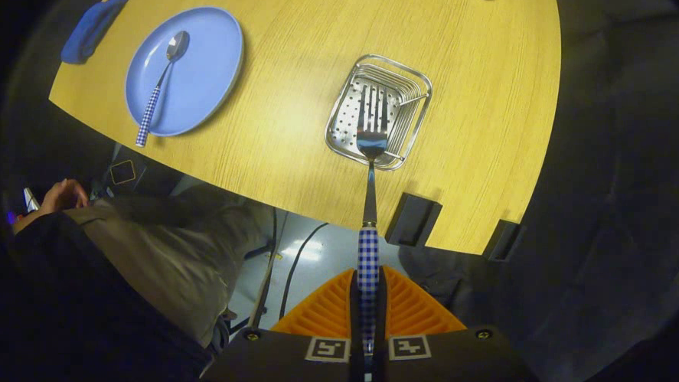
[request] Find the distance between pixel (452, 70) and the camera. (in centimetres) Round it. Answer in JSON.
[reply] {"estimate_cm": 28}
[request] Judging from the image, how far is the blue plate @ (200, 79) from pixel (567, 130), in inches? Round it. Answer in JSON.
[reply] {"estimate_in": 23}
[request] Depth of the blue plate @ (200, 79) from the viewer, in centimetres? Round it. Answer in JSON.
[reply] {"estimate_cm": 27}
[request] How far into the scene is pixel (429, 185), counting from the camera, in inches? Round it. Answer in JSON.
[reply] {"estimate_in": 13}
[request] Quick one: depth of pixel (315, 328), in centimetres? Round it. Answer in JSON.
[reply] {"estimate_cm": 9}
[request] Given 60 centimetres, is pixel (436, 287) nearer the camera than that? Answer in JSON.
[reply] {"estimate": false}
